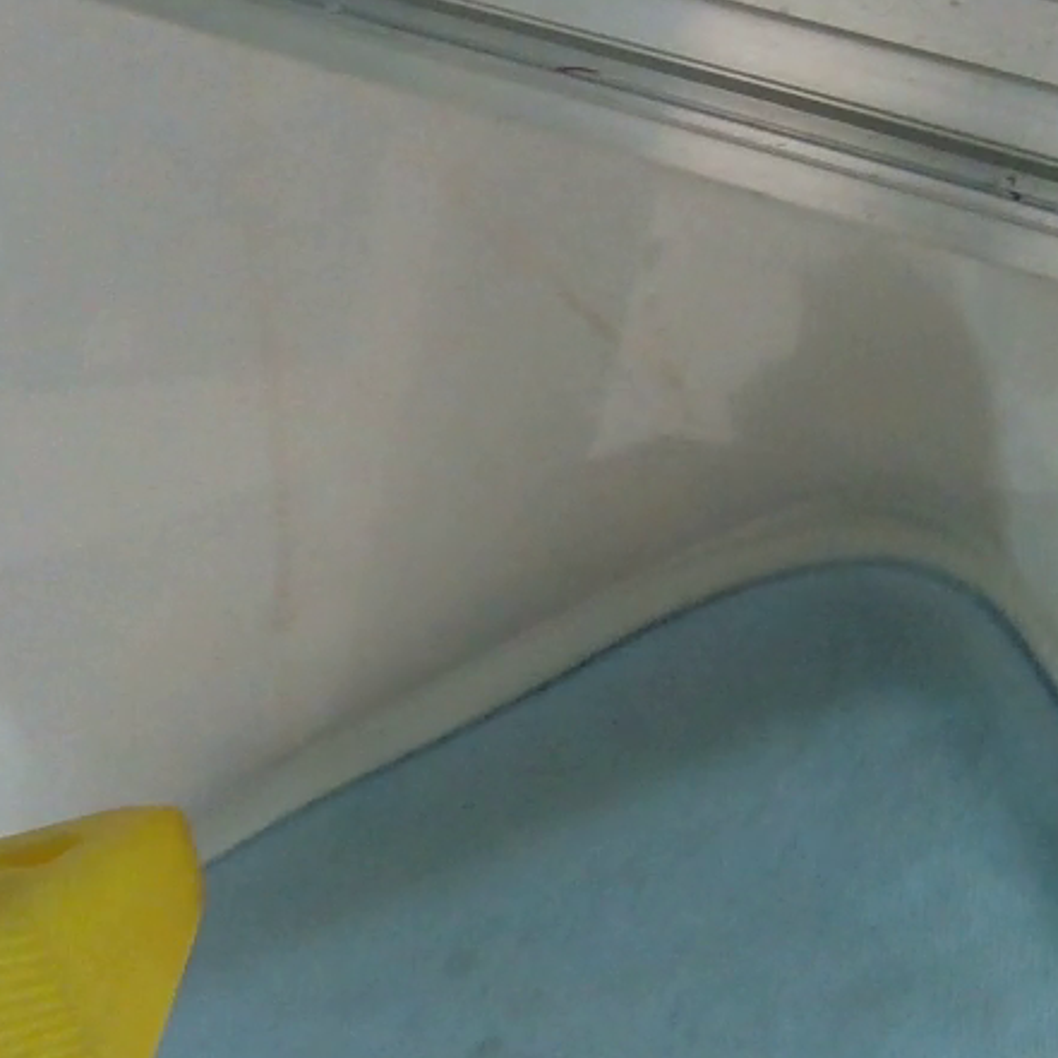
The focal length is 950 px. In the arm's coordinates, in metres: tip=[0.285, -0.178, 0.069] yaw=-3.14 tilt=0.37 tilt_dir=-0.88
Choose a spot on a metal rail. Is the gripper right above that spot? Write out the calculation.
Metal rail: pixel (970, 116)
Spot straight below the gripper: (727, 724)
Error right in the picture ≈ 0.028 m
Error up in the picture ≈ 0.081 m
Picture right, in the arm's axes = (cos(yaw), sin(yaw)) = (cos(-3.14), sin(-3.14)) = (-1.000, -0.002)
Picture up, in the arm's axes = (-sin(yaw), cos(yaw)) = (0.002, -1.000)
Move = error right * picture right + error up * picture up = 0.028 * (-1.000, -0.002) + 0.081 * (0.002, -1.000) = (-0.028, -0.081) m
New position = tip + move = (0.285, -0.178) + (-0.028, -0.081) = (0.257, -0.259) m
Length of the move = sqrt((-0.028)^2 + (-0.081)^2) = 0.086 m
Lined up (within 0.02 m)? 0.086 >= 0.02, so no
